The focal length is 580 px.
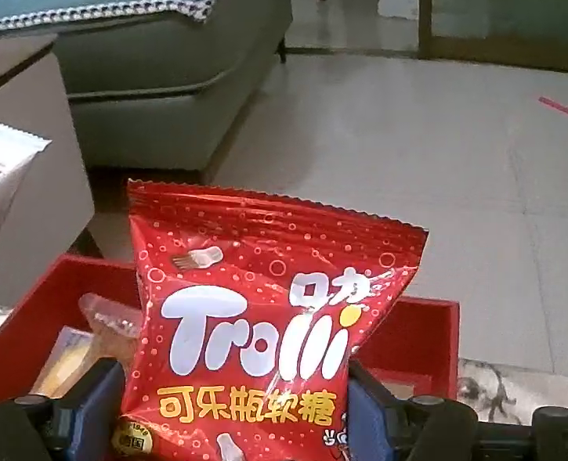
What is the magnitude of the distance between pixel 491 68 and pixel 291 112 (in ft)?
2.203

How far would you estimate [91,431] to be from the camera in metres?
0.100

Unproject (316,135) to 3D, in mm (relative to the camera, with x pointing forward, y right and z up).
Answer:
(1300, 73, 212)

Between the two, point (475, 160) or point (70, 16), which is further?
point (475, 160)

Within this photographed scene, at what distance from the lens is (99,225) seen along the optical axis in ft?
3.382

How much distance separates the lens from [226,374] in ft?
0.419

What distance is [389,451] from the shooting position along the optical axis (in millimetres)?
94

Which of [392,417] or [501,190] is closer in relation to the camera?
[392,417]

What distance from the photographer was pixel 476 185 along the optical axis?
3.614 feet

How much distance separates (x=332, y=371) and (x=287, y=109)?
52.75 inches

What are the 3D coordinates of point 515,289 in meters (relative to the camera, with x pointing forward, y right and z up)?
(0.853, 0.359, -0.090)

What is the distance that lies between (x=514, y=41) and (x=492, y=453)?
5.924ft

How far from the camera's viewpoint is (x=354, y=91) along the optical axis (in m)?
1.517

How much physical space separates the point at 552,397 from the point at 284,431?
0.317 metres

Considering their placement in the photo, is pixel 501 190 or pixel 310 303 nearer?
pixel 310 303

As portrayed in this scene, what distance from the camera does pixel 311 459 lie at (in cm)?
12.2

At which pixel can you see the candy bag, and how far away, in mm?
(257, 350), 130 mm

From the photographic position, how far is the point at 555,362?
0.725m
